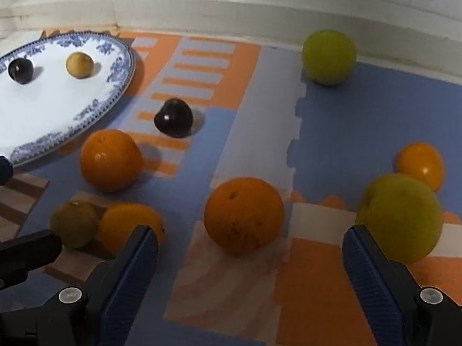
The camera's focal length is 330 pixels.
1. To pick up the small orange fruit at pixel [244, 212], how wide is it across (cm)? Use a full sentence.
A grasp on the small orange fruit at pixel [244, 212] requires a jaw opening of about 4.0 centimetres.
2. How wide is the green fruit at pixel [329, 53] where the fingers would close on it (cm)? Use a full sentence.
The width of the green fruit at pixel [329, 53] is 4.7 centimetres.
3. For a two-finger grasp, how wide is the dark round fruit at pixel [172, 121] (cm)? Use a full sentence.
The dark round fruit at pixel [172, 121] has a width of 2.6 centimetres.
